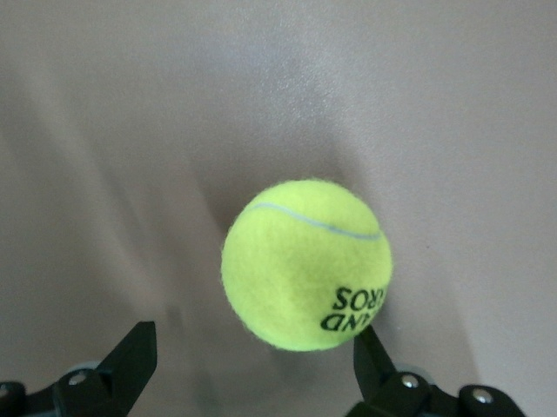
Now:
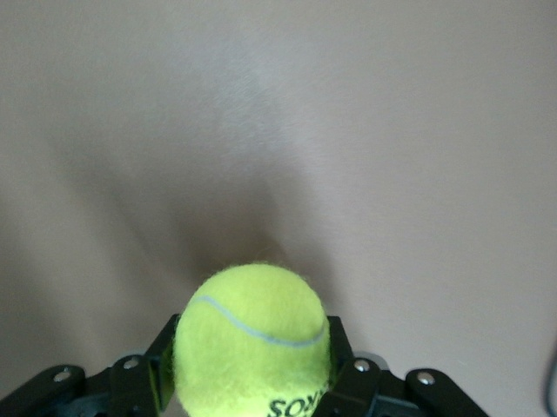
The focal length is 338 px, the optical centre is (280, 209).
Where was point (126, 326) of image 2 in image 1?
[186, 255]
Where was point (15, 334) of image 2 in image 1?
[75, 254]
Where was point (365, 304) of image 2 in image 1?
[454, 249]
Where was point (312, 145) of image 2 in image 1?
[406, 55]
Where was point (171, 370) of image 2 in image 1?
on the gripper
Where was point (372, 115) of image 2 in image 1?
[482, 18]
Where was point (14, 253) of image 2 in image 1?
[75, 168]
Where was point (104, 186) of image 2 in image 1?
[169, 97]
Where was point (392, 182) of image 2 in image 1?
[500, 103]
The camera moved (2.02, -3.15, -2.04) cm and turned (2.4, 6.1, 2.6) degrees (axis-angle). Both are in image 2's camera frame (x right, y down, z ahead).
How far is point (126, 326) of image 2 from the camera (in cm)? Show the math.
In image 1: (186, 255)
Lens distortion: small
With the camera's turn undone = (186, 255) rotated by (-2.4, -6.1, -2.6) degrees = (148, 277)
Parallax in y = 277 - 326 = -49 px
Pixels from centre = 277 - 209 = 68 px
Depth = (focal length × move down - pixels from centre × move ahead) / parallax = (338 × (-3.15) - 68 × (-2.04)) / (-49) = (-1064.7 - (-138.72)) / (-49) = -925.98 / (-49) = 18.9 cm
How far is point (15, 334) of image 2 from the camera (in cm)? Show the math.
In image 1: (75, 254)
Lens distortion: small
With the camera's turn undone = (75, 254) rotated by (-2.4, -6.1, -2.6) degrees = (23, 283)
Parallax in y = 283 - 334 = -51 px
Pixels from centre = 283 - 209 = 74 px
Depth = (focal length × move down - pixels from centre × move ahead) / parallax = (338 × (-3.15) - 74 × (-2.04)) / (-51) = (-1064.7 - (-150.96)) / (-51) = -913.74 / (-51) = 17.9 cm
